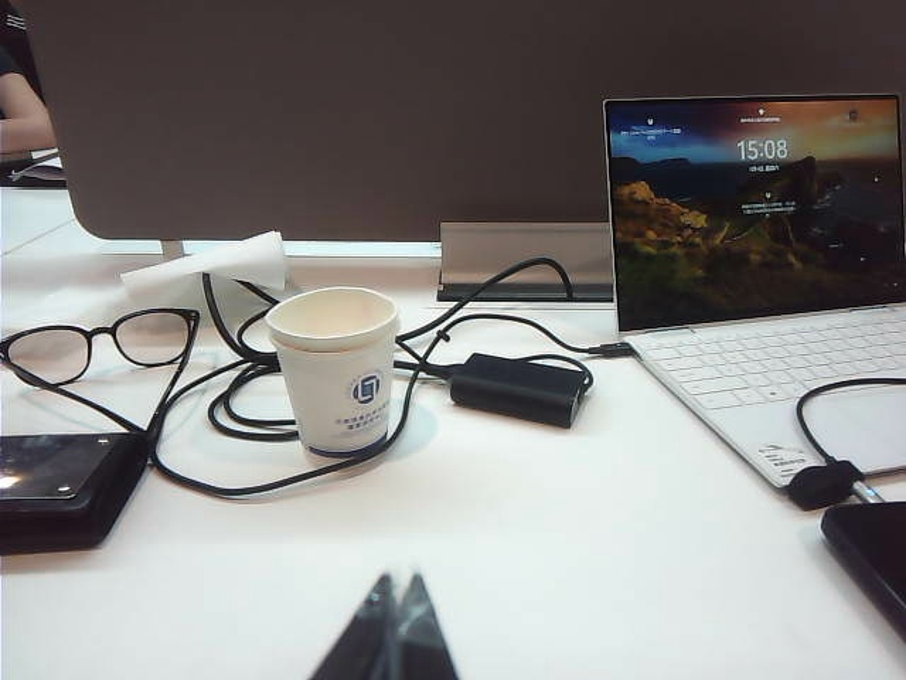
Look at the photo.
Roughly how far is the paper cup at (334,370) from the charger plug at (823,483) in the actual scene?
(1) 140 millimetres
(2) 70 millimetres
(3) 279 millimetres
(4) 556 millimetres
(3) 279 millimetres
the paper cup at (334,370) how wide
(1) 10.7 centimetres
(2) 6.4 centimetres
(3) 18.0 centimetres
(2) 6.4 centimetres
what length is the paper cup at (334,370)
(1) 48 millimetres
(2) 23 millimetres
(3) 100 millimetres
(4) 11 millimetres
(3) 100 millimetres
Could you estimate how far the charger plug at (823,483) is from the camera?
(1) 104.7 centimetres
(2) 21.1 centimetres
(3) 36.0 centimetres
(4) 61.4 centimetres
(3) 36.0 centimetres
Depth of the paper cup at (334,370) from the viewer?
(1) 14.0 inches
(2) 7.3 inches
(1) 14.0 inches
